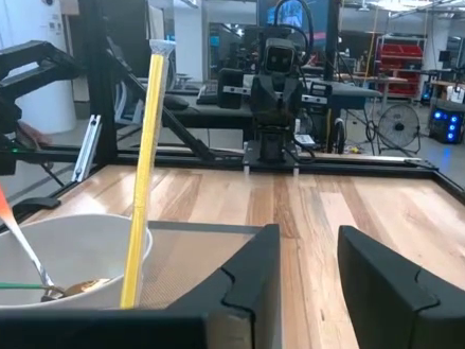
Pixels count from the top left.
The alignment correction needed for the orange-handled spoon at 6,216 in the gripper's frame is 270 millimeters to the left and 91 millimeters down.
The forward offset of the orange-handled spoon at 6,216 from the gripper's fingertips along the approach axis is 196 millimeters.
